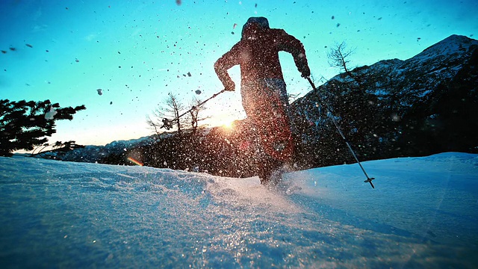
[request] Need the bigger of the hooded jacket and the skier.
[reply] The skier
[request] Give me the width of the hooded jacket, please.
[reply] 0.69 m
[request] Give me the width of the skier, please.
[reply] 0.89 m
